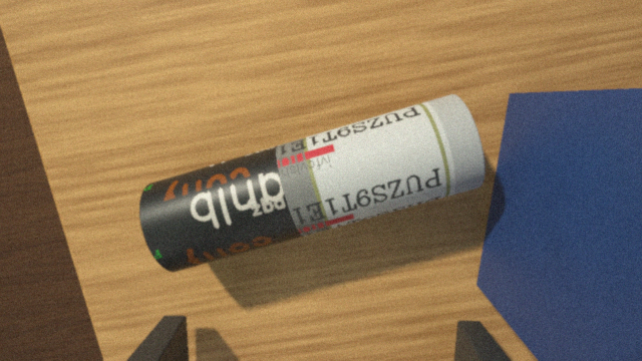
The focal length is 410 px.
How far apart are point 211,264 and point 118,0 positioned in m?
0.07

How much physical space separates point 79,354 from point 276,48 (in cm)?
115.8

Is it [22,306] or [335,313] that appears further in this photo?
[22,306]

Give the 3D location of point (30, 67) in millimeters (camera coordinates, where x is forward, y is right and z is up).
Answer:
(97, -69, 27)

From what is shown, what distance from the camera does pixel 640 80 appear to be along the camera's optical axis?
0.10 metres

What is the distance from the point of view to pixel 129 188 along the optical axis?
10.2 centimetres

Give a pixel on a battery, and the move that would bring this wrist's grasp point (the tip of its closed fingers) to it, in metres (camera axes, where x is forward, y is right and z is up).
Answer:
[313,184], offset (-0.022, -0.002, 0.042)

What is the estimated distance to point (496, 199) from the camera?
0.323 feet

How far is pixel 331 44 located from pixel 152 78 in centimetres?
4.3

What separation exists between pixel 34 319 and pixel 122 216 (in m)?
1.12

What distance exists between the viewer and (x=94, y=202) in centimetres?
10.3

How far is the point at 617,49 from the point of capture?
0.311 ft

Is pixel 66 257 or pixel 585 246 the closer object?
pixel 585 246

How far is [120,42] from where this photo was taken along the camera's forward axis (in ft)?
0.31

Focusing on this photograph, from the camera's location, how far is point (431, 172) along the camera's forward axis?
0.262 ft

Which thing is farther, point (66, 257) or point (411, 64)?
point (66, 257)

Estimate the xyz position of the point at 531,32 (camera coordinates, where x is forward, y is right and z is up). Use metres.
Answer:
(0.094, 0.049, 0.034)

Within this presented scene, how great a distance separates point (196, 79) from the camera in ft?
0.32
